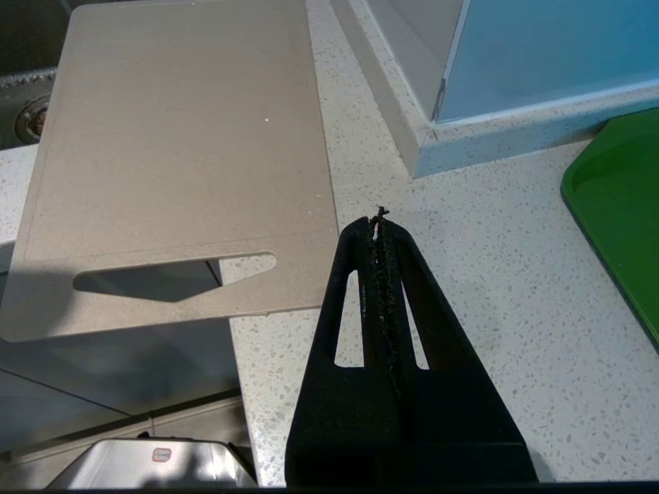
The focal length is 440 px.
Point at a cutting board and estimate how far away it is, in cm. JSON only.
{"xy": [182, 177], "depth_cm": 37.8}
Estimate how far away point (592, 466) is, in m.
0.276
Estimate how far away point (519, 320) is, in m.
0.323
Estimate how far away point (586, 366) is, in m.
0.307
